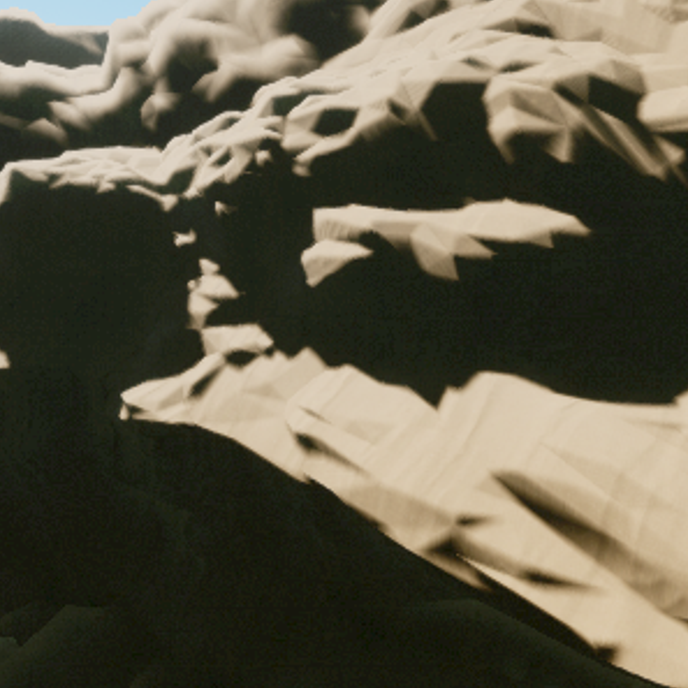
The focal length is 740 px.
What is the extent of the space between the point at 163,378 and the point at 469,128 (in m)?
8.11

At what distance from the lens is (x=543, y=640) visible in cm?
1492

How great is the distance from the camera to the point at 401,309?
14.4m

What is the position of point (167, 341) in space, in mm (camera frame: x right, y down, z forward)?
(-4060, 109, 17699)

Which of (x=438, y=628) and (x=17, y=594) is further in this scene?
(x=17, y=594)

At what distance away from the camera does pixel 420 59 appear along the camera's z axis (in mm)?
17217

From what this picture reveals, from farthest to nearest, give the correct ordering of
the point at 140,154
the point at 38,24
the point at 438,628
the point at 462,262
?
the point at 38,24
the point at 140,154
the point at 438,628
the point at 462,262

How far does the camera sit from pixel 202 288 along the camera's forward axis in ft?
59.4

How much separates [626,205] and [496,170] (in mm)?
2441

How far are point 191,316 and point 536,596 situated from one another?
1130cm

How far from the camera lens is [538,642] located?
1492 cm

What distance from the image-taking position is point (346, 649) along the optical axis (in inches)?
568

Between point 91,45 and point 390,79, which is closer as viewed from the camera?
point 390,79

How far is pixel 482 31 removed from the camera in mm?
19024

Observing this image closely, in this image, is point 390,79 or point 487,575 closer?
point 487,575

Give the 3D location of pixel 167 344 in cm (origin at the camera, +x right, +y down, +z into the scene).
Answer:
(-406, 16, 1770)

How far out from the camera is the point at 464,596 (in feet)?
37.4

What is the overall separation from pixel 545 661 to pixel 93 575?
11.7 metres

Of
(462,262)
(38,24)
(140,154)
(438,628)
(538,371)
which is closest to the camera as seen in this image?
(538,371)

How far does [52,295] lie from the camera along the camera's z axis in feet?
67.0

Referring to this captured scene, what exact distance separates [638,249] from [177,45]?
18070mm

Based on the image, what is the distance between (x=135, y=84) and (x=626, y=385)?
2030 cm

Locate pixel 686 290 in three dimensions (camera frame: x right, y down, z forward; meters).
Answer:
(5.72, -0.78, 12.63)
